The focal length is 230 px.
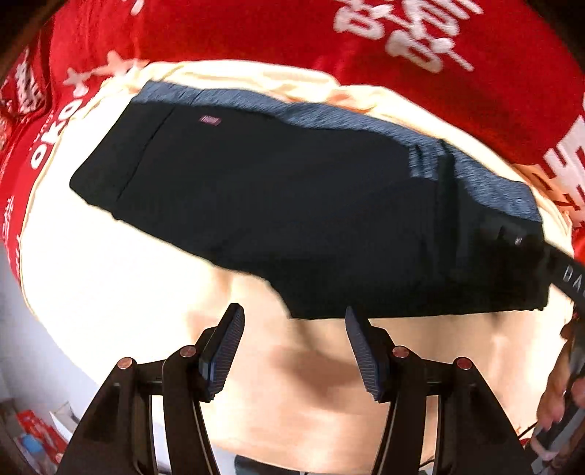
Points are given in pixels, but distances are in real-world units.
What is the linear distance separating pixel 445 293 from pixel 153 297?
0.916 feet

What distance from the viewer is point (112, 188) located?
0.640ft

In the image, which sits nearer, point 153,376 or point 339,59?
point 153,376

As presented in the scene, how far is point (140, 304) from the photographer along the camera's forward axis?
17.8 cm

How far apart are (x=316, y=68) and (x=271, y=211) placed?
205 mm

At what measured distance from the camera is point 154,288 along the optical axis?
0.601 feet

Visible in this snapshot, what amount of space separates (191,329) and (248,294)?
2.50 inches

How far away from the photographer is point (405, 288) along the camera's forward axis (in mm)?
186

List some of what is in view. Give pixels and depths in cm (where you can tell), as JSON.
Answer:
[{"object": "blue-grey patterned band", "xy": [365, 120]}, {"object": "black pants", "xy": [292, 204], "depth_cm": 20.2}]

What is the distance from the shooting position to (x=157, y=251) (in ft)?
0.624

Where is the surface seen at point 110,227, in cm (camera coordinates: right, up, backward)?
(-20.0, 2.4, -18.8)

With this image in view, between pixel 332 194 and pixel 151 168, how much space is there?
0.195 meters

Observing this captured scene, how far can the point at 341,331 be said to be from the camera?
0.588 ft

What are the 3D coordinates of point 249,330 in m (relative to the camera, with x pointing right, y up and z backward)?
(-0.036, -0.068, -0.180)

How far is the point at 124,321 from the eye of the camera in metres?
0.173

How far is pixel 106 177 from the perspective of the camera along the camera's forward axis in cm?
19.8
